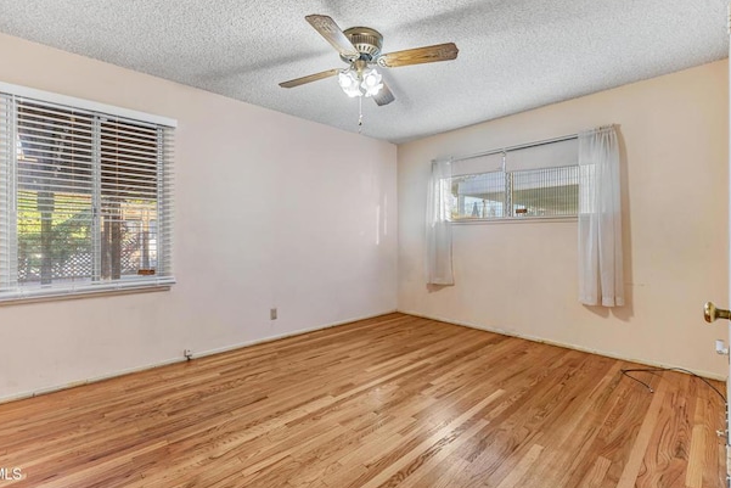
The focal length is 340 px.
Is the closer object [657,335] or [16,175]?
[16,175]

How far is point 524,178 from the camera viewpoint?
3.78 metres

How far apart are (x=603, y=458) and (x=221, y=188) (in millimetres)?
3422

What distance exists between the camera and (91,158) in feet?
8.50

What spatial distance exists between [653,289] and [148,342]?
14.2ft

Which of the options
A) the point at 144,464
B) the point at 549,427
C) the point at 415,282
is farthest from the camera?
the point at 415,282

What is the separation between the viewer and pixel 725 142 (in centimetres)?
262

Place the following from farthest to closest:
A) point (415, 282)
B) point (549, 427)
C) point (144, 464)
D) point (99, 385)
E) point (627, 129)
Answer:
point (415, 282) → point (627, 129) → point (99, 385) → point (549, 427) → point (144, 464)

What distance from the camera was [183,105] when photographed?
304 centimetres

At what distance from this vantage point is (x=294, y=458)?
5.72ft

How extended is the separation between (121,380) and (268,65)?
2726mm

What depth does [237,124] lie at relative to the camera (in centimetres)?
338

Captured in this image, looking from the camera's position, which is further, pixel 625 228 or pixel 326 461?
pixel 625 228

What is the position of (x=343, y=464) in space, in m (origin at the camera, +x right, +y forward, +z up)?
(-0.11, 1.70, -1.09)

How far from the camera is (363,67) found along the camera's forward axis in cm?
224

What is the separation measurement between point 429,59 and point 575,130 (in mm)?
2172

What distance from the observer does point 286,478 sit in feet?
5.23

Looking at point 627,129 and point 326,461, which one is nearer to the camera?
point 326,461

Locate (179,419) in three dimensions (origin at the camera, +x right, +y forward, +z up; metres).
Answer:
(-1.14, 2.09, -1.07)

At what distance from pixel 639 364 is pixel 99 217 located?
464cm

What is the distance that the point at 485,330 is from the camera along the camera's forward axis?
4084mm

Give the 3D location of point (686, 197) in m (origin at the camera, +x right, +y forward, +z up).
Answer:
(2.59, 2.81, 0.37)

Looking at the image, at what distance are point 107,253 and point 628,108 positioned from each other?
4.60 meters
